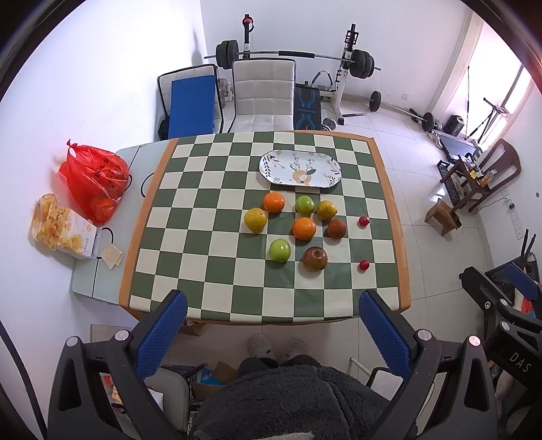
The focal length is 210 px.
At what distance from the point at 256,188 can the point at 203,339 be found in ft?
3.168

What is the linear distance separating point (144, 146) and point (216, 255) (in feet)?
2.183

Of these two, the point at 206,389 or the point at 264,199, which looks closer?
the point at 264,199

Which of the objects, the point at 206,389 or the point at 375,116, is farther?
the point at 375,116

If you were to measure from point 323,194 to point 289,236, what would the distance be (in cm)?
19.0

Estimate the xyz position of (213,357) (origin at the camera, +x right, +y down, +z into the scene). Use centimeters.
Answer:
(-35.0, 76.5, 102.8)

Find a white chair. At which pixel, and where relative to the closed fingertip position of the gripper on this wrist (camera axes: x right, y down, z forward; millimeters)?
(263, 98), offset (-63, -919, 1074)

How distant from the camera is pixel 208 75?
1003 millimetres

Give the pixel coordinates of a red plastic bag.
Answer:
(93, 179)

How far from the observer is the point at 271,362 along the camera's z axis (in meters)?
0.895

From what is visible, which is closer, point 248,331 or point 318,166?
point 318,166

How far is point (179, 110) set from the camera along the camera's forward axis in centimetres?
106.4

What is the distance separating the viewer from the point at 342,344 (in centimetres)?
107.8

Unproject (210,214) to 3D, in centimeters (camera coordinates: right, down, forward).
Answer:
(-19.2, -4.7, 62.0)

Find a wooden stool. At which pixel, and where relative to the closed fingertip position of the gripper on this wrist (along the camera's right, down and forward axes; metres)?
(442, 217), offset (1.429, -0.137, 1.178)

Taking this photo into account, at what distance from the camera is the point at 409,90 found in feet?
6.071

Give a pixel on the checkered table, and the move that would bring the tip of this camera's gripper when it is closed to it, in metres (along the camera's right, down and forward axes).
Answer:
(217, 264), offset (-0.152, 0.063, 0.424)

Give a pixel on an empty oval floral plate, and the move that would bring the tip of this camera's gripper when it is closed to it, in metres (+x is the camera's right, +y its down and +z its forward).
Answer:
(300, 168), offset (0.097, -0.244, 0.563)

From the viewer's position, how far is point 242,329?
1.115m

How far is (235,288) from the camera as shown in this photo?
52.8cm

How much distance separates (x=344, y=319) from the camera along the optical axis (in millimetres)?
525

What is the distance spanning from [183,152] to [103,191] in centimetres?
35.6
